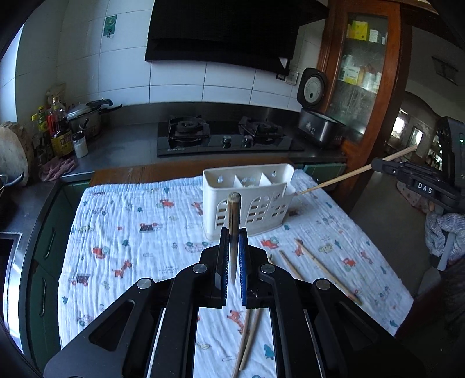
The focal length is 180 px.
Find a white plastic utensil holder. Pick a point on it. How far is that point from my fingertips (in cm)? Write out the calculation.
Where the fingertips would meet: pixel (234, 234), depth ≈ 13.1 cm
White plastic utensil holder: pixel (261, 209), depth ≈ 34.8 cm
Ahead = object depth - fingertip depth = 34.8 - 13.1 = 21.7 cm
Right of the fingertips ≈ 5.4 cm
Down from the fingertips ≈ 0.8 cm
Straight-line distance = √(ahead² + right² + down²) = √(21.7² + 5.4² + 0.8²) = 22.4 cm
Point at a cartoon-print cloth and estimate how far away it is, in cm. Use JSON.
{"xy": [131, 233], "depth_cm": 34.1}
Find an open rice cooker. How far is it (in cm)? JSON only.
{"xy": [320, 128], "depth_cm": 95.4}
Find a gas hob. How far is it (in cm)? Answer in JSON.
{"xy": [230, 137], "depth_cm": 81.0}
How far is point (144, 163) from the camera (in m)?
0.591
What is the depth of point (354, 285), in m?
0.294
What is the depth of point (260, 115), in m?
1.179
